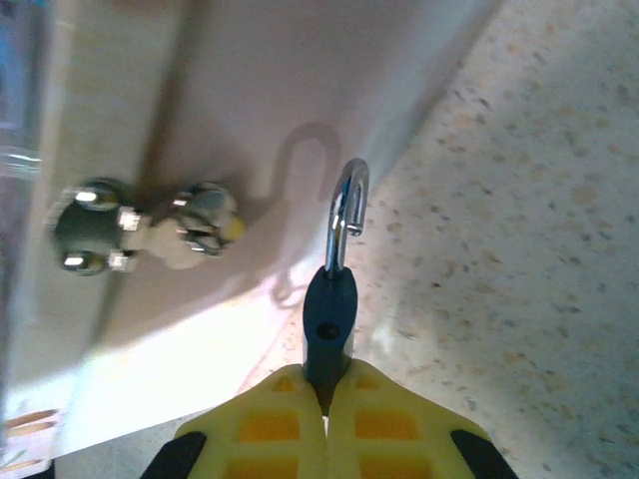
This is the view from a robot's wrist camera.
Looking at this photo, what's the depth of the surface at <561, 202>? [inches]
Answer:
Roughly 3.3 inches.
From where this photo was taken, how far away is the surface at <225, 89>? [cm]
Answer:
It's about 6.7 centimetres away.
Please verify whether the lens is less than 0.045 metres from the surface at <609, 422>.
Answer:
no
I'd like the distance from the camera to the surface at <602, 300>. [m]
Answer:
0.078 metres, roughly.
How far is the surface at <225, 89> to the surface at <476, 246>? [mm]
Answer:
Looks like 69 millimetres.
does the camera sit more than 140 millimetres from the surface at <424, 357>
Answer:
no
